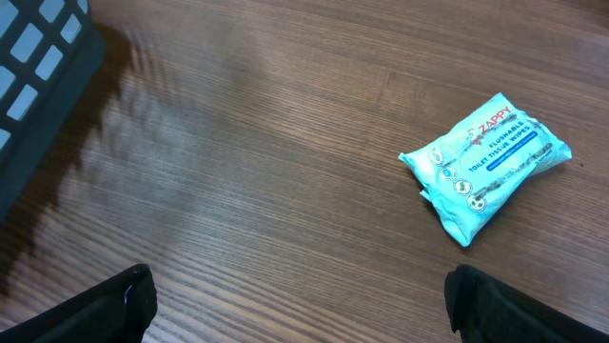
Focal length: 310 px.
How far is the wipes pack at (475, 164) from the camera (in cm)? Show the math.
Real size: about 10.7 cm
Edges: (431, 202), (530, 118)
Apparent size = sqrt((530 - 431)^2 + (202 - 118)^2) = 130 px
Distance from the camera = focal length * real size / apparent size = 310 * 10.7 / 130 = 25.5 cm
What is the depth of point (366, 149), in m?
0.277
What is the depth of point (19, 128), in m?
0.232
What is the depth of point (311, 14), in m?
0.323
